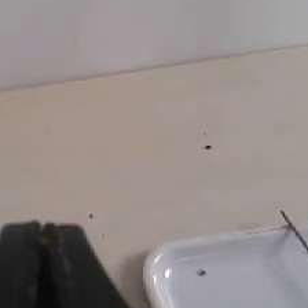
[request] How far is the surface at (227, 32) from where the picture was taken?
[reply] 65.1 cm
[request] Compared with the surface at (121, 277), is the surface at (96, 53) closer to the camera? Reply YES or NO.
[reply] NO
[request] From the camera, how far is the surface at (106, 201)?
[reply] 52.5 cm
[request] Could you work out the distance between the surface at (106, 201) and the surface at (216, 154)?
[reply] 10.9 cm
